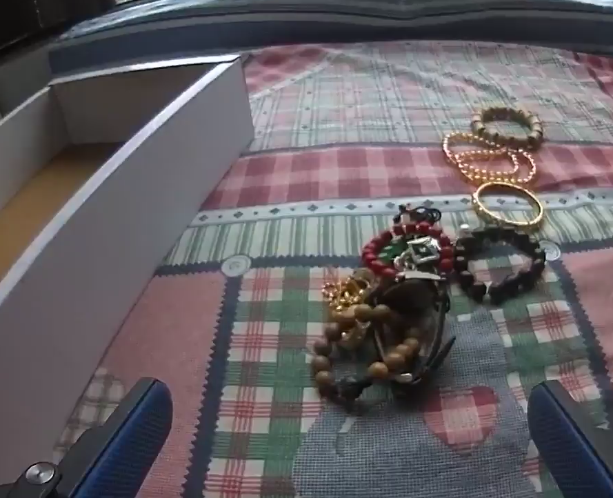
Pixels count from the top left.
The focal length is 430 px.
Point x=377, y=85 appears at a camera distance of 544 millimeters.
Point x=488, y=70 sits 558 millimeters from the camera.
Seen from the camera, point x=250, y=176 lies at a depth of 412 millimeters.
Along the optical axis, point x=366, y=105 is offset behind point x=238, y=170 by 78 millimeters.
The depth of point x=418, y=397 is 231 millimeters.
